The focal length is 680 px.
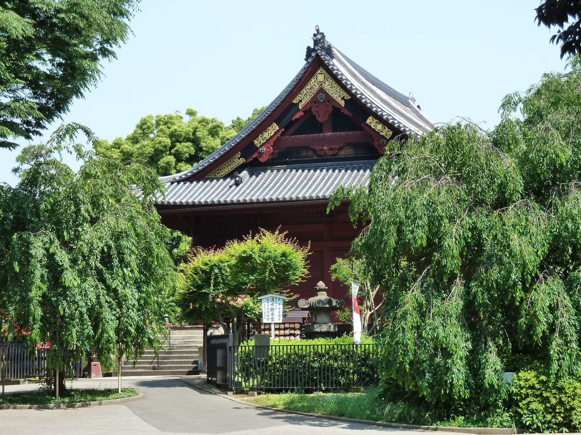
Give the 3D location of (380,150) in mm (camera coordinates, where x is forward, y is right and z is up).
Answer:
(23594, 3149, 2325)

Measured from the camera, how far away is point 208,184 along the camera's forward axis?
24.5 metres

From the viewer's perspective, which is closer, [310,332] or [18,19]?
[18,19]

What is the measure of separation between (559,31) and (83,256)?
10.0m

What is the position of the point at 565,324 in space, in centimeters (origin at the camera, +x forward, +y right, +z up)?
(1034, 420, -163)

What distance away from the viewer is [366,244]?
40.5 ft

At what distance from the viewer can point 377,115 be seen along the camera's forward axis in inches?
910

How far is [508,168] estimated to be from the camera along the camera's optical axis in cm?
1133

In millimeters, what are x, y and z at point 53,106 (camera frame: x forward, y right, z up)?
(15867, -5561, 2620)

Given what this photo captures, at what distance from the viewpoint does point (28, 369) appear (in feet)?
68.8

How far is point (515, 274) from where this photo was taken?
1045 cm

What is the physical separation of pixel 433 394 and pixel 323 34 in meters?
16.2

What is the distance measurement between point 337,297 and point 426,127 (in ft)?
44.0

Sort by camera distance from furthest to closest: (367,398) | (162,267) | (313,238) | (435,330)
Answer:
(313,238) → (162,267) → (367,398) → (435,330)

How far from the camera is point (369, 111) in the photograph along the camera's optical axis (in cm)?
2320

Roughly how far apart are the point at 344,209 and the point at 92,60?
10142 mm

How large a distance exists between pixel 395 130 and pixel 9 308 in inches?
554

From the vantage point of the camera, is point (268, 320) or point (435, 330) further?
point (268, 320)

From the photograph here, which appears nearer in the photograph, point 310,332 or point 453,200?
point 453,200

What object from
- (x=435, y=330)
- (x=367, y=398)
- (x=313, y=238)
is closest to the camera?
(x=435, y=330)

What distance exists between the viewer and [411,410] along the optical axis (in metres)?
11.6

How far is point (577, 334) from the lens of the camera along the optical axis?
1060 centimetres

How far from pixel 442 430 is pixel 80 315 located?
294 inches
